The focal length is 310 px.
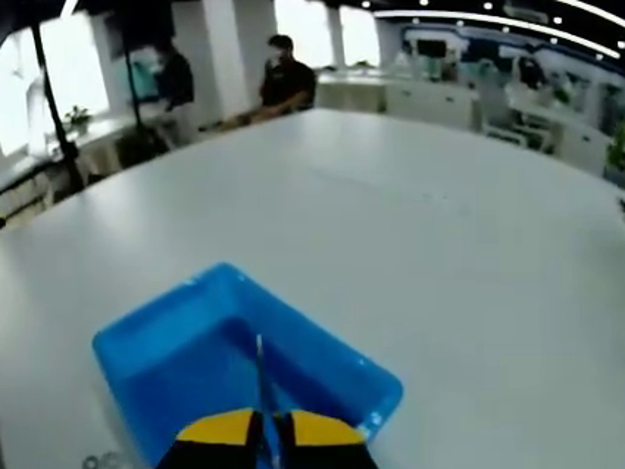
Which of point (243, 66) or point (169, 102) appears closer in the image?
point (169, 102)

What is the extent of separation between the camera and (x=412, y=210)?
0.409 m

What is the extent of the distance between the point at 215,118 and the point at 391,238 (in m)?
4.442

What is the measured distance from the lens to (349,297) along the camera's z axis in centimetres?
27.2

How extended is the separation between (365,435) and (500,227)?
1.167 ft

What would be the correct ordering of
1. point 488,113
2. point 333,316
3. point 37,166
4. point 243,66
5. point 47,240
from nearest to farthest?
point 333,316
point 47,240
point 37,166
point 488,113
point 243,66

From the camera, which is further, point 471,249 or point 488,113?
point 488,113

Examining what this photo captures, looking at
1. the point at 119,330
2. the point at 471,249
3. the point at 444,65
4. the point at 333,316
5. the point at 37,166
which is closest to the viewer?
the point at 119,330

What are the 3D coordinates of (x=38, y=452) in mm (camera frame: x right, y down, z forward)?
(-198, 161, 118)

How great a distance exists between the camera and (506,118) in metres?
1.567

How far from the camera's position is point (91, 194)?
1.917 ft

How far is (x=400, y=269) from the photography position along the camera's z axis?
0.995ft

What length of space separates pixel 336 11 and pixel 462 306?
6.093 m

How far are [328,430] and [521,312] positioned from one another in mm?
249

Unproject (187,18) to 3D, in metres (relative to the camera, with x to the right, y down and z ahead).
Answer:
(-1.589, -3.080, 3.323)

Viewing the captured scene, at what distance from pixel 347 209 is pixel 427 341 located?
23.0 cm

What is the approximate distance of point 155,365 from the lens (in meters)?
0.203

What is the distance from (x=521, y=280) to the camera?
27.6 centimetres

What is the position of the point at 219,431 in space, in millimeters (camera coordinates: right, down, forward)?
(-26, 59, 77)

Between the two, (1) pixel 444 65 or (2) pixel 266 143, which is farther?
(1) pixel 444 65

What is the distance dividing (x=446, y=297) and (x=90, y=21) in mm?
4561

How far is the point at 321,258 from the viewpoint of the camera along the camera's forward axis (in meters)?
0.326

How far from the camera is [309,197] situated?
45.7cm
